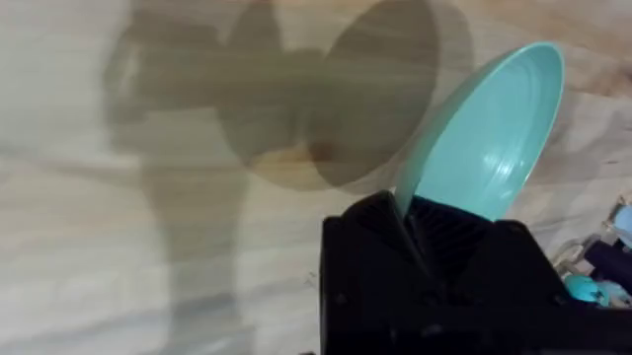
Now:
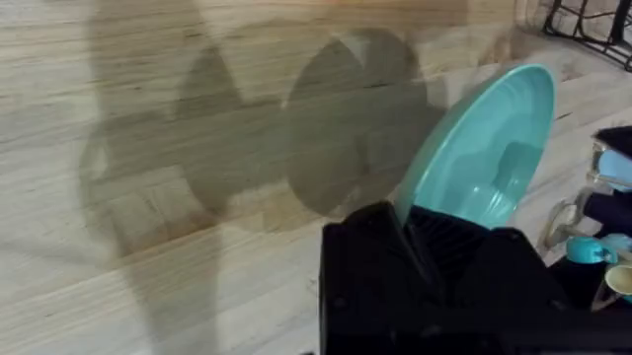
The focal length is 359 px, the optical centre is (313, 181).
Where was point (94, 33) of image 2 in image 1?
out of view
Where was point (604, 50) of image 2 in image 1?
out of view
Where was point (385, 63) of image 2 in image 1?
hidden
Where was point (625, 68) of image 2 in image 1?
out of view
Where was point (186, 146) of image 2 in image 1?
[349, 83]
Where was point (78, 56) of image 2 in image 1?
out of view
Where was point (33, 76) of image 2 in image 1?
out of view
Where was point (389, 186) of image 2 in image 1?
hidden
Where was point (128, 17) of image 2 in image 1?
out of view
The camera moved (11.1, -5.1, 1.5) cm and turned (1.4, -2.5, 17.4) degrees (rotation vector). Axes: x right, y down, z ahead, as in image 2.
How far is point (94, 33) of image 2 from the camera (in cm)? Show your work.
Match in image 1: out of view, so can't triangulate
Depth by eye ≈ 21.3 cm
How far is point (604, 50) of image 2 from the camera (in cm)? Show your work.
Match in image 1: out of view, so can't triangulate
Depth by eye ≈ 57.5 cm
